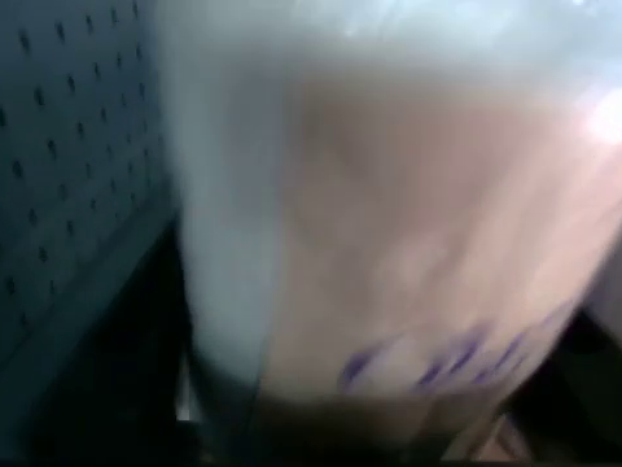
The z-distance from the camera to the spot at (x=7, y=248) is 18.6 centimeters.
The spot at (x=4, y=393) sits 18.5 centimeters from the camera.
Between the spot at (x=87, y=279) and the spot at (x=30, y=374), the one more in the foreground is the spot at (x=30, y=374).
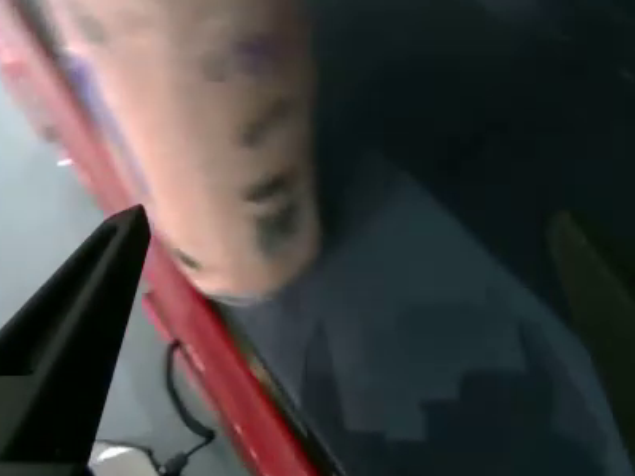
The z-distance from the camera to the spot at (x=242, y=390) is 26.1 centimeters.
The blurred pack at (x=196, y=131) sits 16.8 centimeters from the camera.
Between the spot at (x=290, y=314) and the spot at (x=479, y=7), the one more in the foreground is the spot at (x=290, y=314).
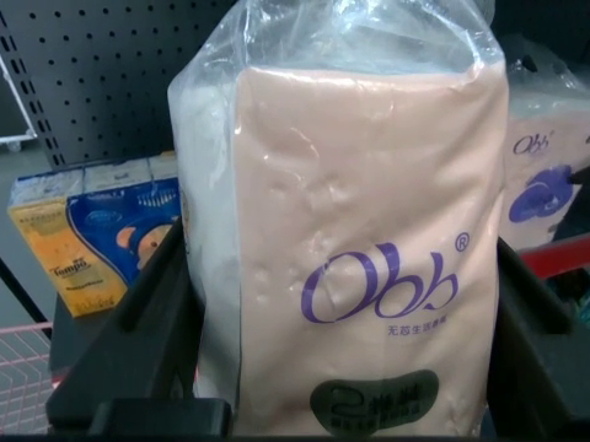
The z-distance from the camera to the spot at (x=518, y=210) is 42.3 centimeters.
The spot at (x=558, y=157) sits 38.9 centimeters from the camera.
